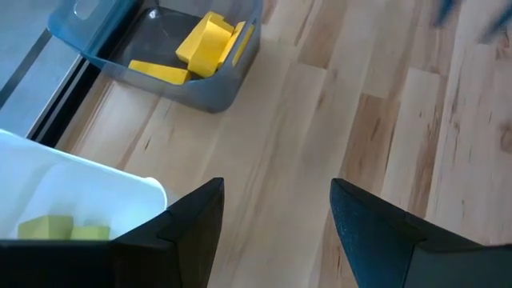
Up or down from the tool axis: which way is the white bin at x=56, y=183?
Down
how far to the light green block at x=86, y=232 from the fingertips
23.2 cm
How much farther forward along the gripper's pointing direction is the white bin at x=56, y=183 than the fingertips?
15.3 cm
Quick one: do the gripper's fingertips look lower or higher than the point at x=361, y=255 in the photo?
Higher
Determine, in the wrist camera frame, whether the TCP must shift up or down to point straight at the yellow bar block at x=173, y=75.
Up
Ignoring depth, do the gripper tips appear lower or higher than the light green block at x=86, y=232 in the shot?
Higher
